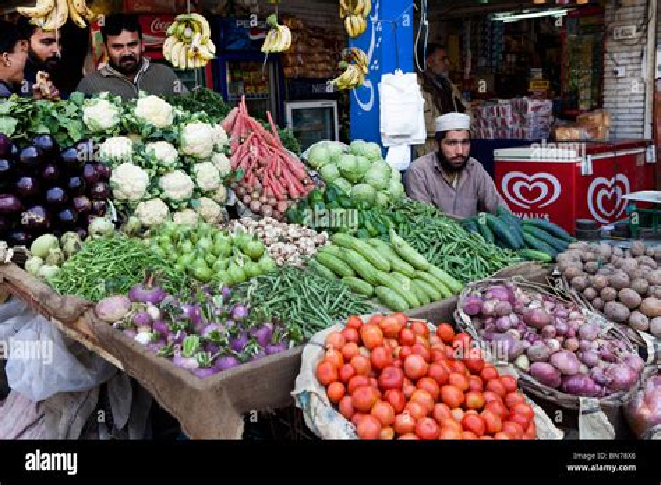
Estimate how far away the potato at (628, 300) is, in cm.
321.5
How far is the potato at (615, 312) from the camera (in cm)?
321.7
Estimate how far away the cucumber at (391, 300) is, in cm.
309.2
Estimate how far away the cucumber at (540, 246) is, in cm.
394.0
